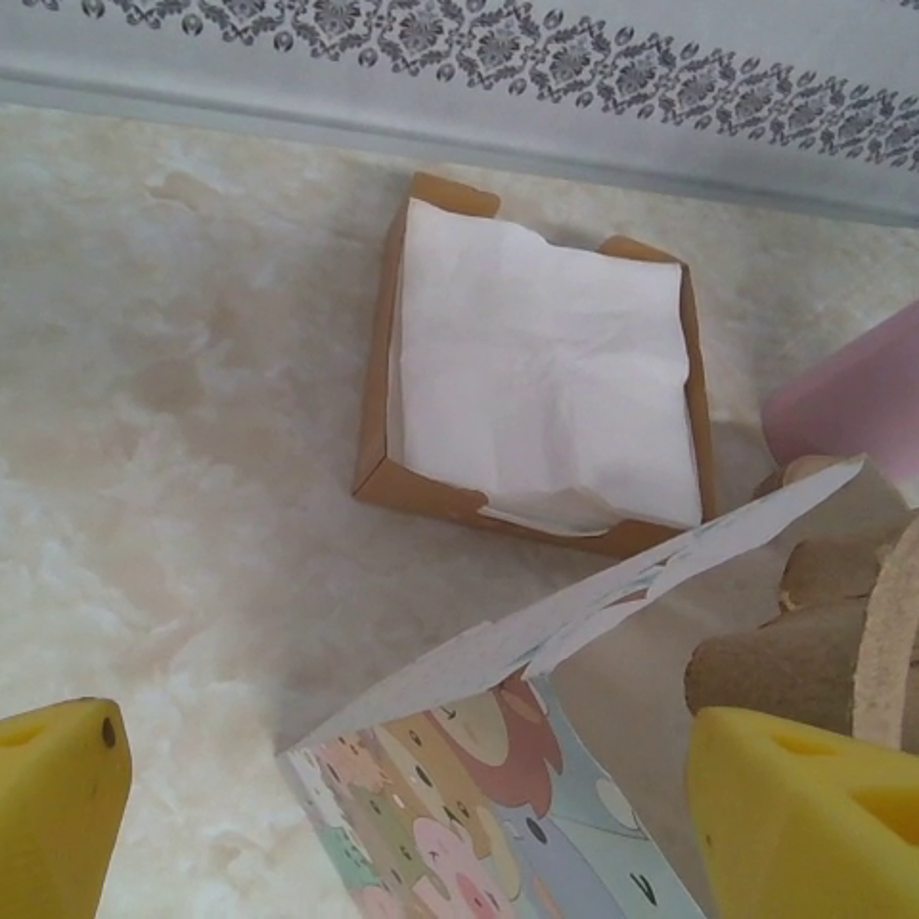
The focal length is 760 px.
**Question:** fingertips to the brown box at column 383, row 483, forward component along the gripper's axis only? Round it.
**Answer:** Close to 29 cm.

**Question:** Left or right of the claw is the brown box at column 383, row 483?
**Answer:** For the brown box at column 383, row 483, it's left.

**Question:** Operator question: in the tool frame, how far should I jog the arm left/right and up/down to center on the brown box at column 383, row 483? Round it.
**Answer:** Shift 1 cm to the left and 12 cm down.

